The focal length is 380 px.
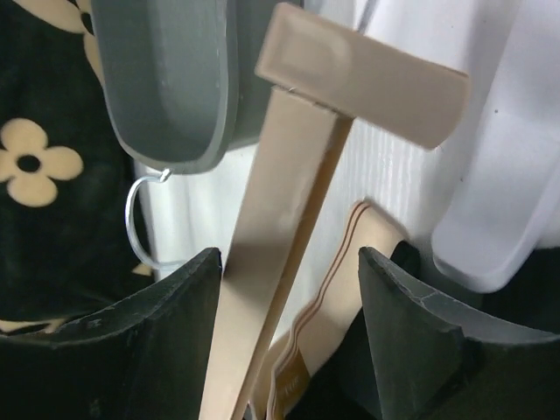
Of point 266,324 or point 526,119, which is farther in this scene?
point 266,324

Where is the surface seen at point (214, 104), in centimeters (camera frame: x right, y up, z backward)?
(-5.4, 8.8, -31.9)

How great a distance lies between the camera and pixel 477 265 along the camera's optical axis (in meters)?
0.132

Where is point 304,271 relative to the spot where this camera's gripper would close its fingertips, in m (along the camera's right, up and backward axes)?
(0.014, -0.026, -0.117)

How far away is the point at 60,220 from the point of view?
0.490 m

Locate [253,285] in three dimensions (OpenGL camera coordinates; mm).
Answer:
(-10, -28, -140)

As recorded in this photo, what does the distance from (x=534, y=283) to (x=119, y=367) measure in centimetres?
14.5

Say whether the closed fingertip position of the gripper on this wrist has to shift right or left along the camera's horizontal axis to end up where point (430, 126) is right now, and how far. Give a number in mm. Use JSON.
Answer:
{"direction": "right", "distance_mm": 35}

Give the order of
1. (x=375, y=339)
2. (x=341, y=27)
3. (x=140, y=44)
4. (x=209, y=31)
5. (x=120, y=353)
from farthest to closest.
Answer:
(x=140, y=44)
(x=209, y=31)
(x=375, y=339)
(x=341, y=27)
(x=120, y=353)

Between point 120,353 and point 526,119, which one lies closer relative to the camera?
point 120,353

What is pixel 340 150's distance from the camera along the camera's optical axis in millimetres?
115

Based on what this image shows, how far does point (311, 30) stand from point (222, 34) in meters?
0.088

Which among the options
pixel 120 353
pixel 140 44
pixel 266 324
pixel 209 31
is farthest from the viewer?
pixel 140 44

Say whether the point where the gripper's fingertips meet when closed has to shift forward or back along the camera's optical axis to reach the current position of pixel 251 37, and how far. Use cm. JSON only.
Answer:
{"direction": "forward", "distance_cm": 3.6}

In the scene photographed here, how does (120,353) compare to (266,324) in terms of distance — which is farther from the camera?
(266,324)

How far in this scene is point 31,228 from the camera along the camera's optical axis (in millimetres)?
475

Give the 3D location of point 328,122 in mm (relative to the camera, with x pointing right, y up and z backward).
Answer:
(14, 25, -108)

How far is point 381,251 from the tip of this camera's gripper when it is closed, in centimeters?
7.5

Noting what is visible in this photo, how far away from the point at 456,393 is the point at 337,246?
0.172 metres

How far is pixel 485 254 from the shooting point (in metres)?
0.131

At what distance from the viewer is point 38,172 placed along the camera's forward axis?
0.462 m

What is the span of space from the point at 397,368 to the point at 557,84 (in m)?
0.094

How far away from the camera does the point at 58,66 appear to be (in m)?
0.461

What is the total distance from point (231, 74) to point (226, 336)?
0.385 ft

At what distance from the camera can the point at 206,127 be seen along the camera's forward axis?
334 mm

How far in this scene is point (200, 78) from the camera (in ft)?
1.084

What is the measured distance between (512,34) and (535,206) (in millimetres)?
55
